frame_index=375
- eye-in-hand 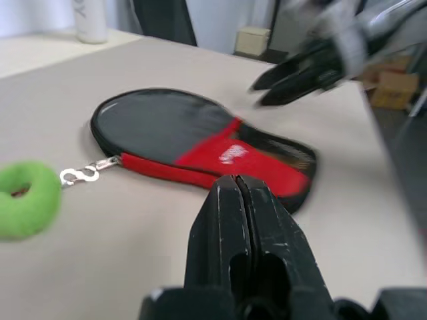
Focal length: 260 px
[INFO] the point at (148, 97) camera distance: 39 cm
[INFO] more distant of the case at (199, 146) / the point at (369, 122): The point at (369, 122)
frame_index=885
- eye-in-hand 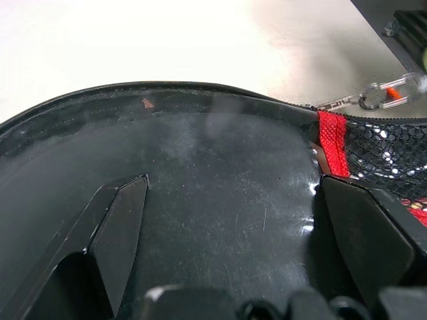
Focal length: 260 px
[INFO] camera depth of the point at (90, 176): 11 cm
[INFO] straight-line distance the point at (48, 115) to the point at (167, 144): 6 cm
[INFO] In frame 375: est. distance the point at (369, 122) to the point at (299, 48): 23 cm
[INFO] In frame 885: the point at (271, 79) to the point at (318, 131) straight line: 7 cm
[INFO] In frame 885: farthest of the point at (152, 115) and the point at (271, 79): The point at (271, 79)
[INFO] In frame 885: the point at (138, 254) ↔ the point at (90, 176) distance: 4 cm
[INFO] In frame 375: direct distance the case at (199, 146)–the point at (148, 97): 15 cm
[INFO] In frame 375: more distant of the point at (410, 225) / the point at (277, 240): The point at (410, 225)
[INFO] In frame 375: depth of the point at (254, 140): 33 cm
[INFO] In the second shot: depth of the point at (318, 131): 12 cm
